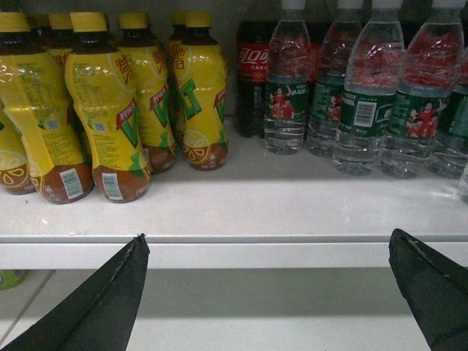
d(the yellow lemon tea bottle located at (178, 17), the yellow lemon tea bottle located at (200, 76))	9.3 cm.
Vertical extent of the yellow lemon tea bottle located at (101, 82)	19.7 cm.
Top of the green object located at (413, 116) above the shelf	11.2 cm.
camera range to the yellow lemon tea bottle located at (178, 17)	37.5 cm.
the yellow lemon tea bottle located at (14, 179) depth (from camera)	35.7 cm.
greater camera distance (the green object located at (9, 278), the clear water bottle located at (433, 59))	The green object.
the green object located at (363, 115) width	5.9 cm.
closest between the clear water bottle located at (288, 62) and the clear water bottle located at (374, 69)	The clear water bottle located at (374, 69).
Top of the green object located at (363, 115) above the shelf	11.1 cm.
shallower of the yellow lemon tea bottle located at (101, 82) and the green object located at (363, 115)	The yellow lemon tea bottle.
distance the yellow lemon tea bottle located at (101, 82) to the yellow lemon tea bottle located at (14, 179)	18.7 cm.
